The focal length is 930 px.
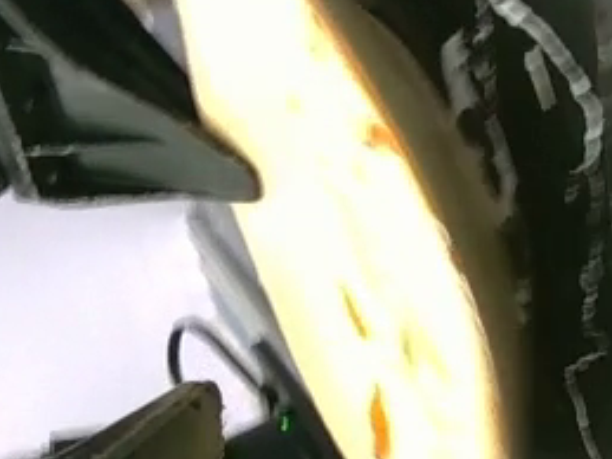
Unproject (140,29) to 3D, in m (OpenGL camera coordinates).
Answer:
(-0.057, 0.071, -0.351)

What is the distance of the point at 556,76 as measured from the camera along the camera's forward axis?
16.2cm

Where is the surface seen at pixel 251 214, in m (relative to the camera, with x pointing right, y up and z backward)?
(-0.020, 0.006, -0.371)

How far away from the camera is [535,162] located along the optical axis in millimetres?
181

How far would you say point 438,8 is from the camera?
0.20 metres

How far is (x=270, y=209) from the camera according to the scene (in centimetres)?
35.1

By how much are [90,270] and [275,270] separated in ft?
1.52

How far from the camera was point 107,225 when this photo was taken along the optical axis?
0.79m

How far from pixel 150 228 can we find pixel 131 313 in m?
0.08

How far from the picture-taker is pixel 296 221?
334 millimetres

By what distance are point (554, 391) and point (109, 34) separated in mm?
211

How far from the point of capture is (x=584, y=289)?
17.9 centimetres

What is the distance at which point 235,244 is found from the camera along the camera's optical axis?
613 mm

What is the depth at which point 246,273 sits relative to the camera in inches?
23.67

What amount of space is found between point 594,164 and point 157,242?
67.5 cm

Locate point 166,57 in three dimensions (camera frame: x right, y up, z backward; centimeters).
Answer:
(-4.8, 6.1, -35.1)
